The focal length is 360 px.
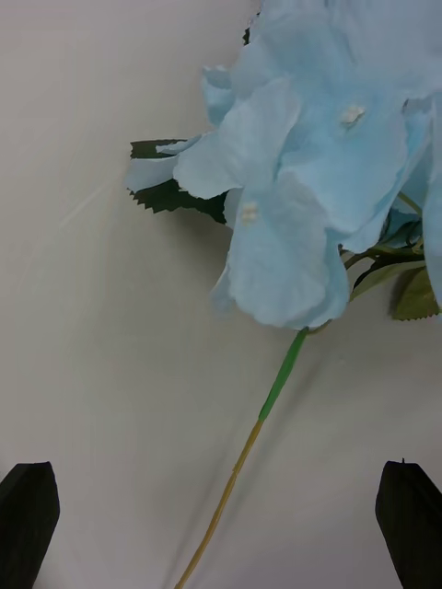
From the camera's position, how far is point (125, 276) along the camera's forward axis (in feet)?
0.606

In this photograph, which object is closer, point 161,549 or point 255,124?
point 255,124

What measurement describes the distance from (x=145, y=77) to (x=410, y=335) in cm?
19.7

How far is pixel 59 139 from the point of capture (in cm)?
19.5

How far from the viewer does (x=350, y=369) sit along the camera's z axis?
0.177 meters

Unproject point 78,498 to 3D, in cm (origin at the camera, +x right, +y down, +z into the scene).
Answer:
(-6.7, 9.7, 17.1)

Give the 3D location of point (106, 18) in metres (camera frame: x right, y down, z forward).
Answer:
(-0.064, -0.158, 0.204)

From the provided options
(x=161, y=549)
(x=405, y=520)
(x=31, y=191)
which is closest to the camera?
(x=405, y=520)

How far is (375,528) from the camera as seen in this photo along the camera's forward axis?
16.8 cm

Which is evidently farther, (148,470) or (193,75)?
(193,75)

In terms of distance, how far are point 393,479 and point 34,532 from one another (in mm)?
90

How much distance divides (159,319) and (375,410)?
0.115 metres

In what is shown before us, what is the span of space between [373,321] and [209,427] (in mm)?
97

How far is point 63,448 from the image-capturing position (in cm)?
17.4

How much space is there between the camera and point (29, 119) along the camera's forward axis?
197 millimetres

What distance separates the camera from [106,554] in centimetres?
16.7

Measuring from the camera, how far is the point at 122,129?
19.5 cm

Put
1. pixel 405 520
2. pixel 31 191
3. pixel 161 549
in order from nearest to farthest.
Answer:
pixel 405 520
pixel 161 549
pixel 31 191

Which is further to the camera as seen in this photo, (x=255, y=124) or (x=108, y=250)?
(x=108, y=250)

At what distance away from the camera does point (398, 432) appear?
0.173 meters

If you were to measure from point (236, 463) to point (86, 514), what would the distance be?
0.247 ft

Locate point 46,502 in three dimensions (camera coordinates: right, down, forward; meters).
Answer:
(-0.046, 0.055, 0.095)

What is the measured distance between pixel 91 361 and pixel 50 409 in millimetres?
31
